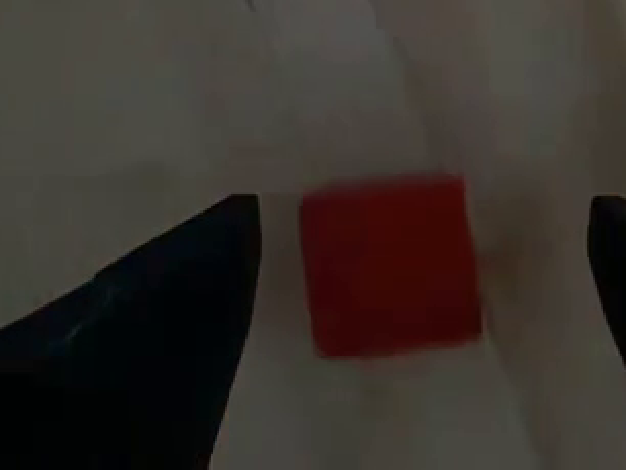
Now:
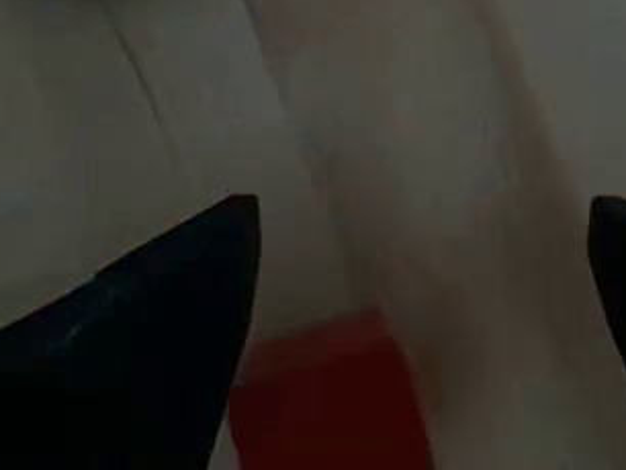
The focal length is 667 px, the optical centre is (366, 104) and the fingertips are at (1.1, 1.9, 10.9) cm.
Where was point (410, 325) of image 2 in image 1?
[485, 210]
